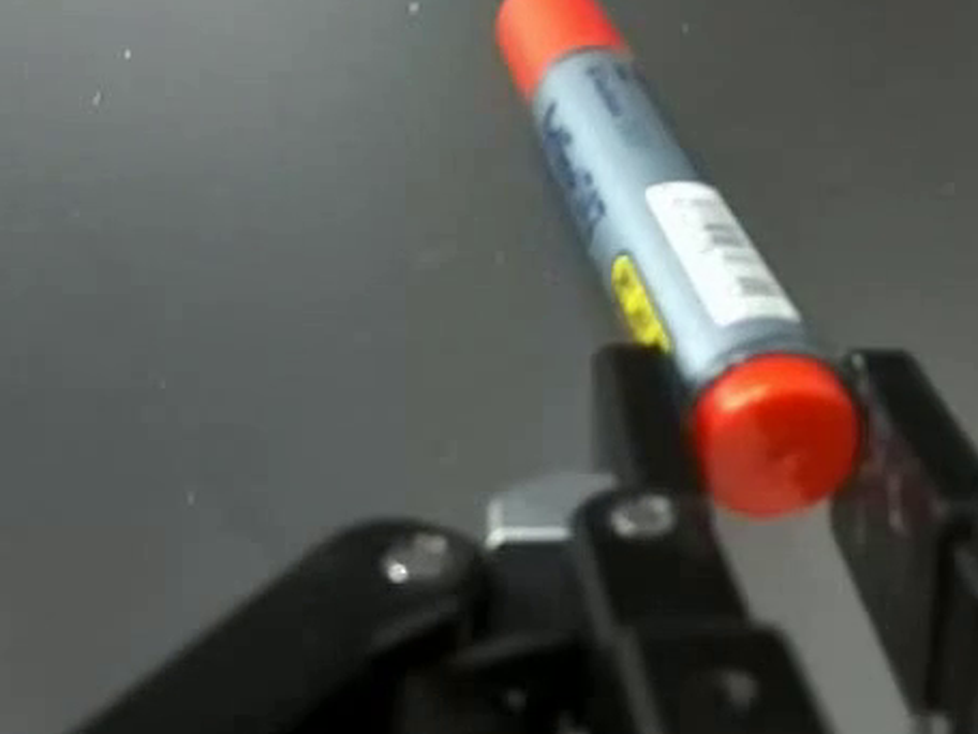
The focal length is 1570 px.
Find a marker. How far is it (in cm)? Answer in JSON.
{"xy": [689, 275], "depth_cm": 17.7}
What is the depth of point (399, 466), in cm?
32.3
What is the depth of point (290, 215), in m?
0.323
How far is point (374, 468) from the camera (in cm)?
32.3
